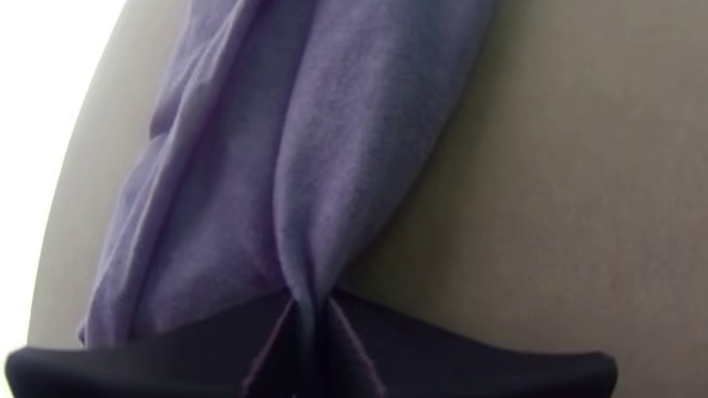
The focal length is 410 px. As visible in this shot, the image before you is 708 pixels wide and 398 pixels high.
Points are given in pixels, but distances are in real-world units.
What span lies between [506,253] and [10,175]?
1.790 ft

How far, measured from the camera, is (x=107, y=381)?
0.035 meters

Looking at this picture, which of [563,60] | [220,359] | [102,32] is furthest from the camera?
[102,32]

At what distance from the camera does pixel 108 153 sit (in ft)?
0.803

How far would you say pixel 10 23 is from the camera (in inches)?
13.23

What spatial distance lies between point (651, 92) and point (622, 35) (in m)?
0.018

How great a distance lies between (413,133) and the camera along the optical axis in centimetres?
10.2

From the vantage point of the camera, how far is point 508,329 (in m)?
0.091

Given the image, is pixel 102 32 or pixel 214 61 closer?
pixel 214 61

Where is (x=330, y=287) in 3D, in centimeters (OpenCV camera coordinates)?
(-0.5, 2.2, 9.9)

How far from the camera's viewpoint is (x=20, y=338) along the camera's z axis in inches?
16.26

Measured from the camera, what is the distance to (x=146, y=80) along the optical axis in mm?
234

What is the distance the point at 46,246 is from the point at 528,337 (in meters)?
0.381

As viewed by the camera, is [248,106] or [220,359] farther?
[248,106]

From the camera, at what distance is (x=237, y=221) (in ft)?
0.384

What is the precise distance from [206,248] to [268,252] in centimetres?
2.3

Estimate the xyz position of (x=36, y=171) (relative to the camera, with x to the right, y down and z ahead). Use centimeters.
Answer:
(-39.9, -3.3, 41.0)
